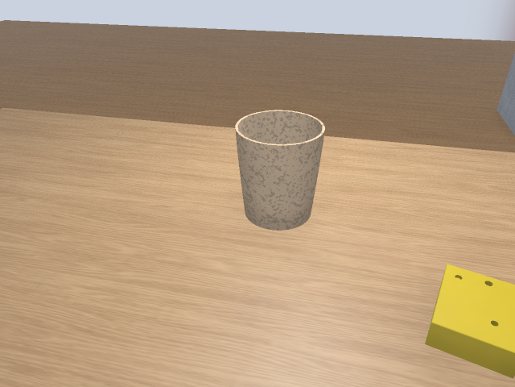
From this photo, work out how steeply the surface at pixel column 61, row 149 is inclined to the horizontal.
0°
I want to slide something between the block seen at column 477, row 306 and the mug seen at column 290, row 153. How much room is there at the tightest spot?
15.9cm
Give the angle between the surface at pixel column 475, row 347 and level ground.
90°
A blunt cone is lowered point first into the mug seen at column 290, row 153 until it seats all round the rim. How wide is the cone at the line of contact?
9.4cm
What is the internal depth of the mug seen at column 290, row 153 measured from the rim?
10.9cm
